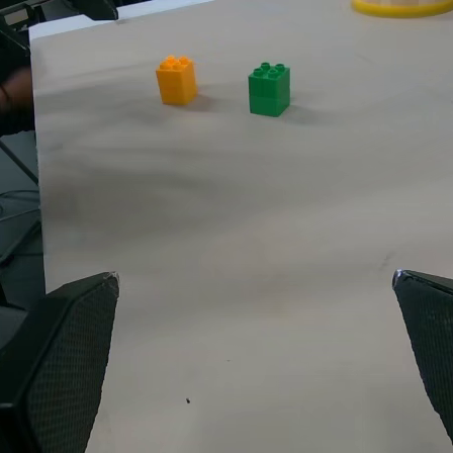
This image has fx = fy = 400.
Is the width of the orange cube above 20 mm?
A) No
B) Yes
B
